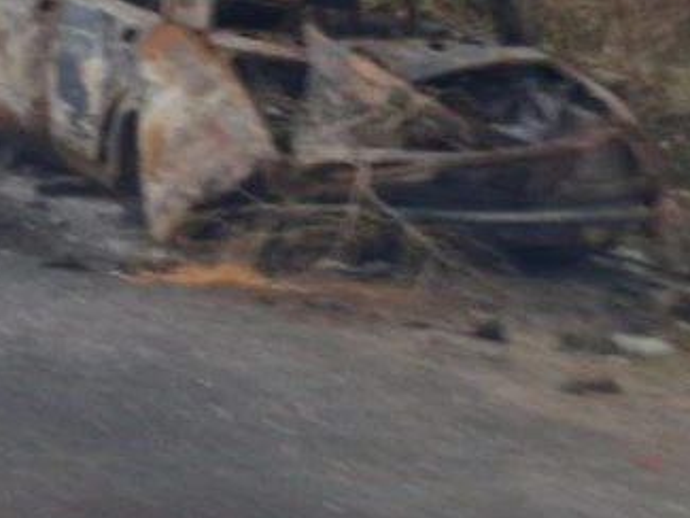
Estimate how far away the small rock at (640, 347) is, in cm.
818.8
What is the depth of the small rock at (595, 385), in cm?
746.1
